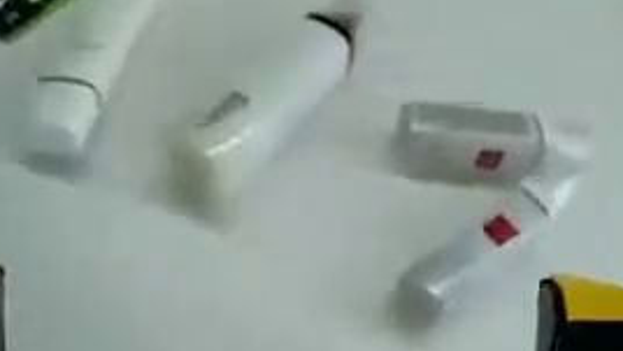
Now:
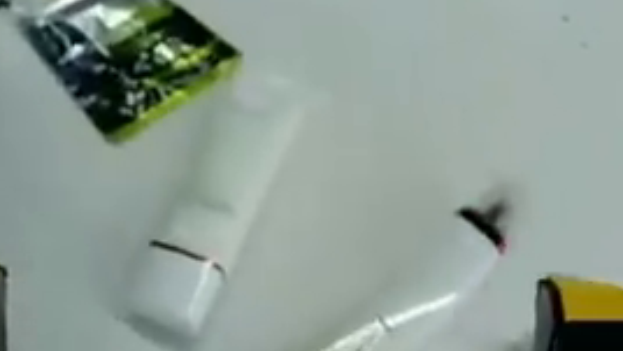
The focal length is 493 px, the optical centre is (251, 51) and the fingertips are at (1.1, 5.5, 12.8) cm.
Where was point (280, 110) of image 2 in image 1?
out of view
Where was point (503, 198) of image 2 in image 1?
[352, 8]
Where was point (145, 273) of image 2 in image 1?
[34, 107]
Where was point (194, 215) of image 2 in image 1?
[73, 57]
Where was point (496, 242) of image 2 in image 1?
[345, 37]
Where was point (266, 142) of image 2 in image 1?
[134, 0]
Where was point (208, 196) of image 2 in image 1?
[84, 42]
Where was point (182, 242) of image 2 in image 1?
[62, 74]
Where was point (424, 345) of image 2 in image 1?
[292, 128]
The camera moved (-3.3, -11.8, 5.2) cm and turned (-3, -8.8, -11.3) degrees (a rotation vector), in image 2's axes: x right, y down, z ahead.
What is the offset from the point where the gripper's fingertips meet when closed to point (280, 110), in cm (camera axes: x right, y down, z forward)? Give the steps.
Same point in image 1: out of view, so can't triangulate
Depth ≈ 33.3 cm
Right of the camera = (x − centre x) × depth ÷ focal length = (280 − 251) × 33.3 ÷ 493 = 2.0 cm
Down from the camera = (y − centre y) × depth ÷ focal length = (110 − 51) × 33.3 ÷ 493 = 4.0 cm
From the fingertips = (right, down, depth) − fingertips = (2.0, 4.0, 33.3) − (1.1, 5.5, 12.8) = (0.9, -1.5, 20.5) cm
Would closing now pinch that exact spot? no
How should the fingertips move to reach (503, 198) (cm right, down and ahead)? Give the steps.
Same point in image 1: (352, 8)
Lens distortion: too large to triangulate
Depth ≈ 25.7 cm
Right of the camera ≈ 15.0 cm
Down from the camera ≈ 8.8 cm
From the fingertips = (right, down, depth) − fingertips = (15.0, 8.8, 25.7) − (1.1, 5.5, 12.8) = (13.9, 3.3, 12.9) cm
Would closing now pinch that exact spot? no
